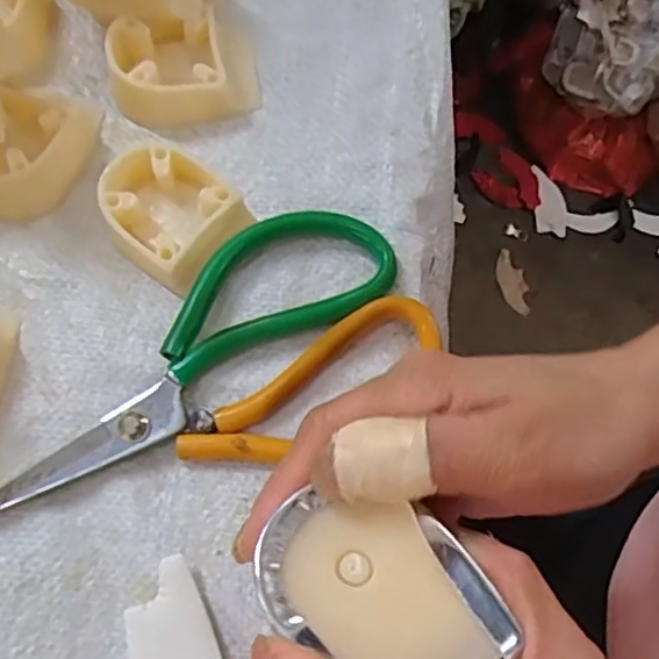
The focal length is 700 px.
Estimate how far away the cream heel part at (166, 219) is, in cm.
28.7
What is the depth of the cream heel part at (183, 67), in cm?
30.5
